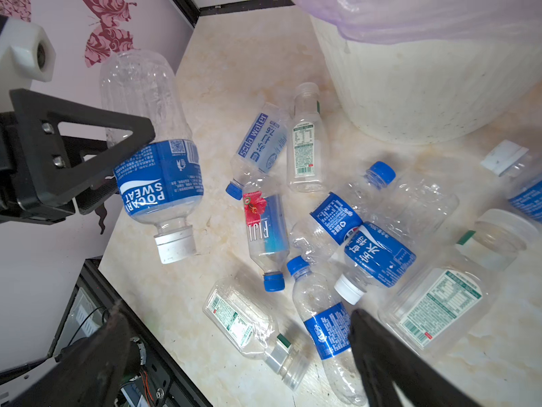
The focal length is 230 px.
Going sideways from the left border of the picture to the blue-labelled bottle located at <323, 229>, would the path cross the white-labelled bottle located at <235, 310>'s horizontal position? yes
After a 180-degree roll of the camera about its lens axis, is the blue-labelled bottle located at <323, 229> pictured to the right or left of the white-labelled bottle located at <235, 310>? left
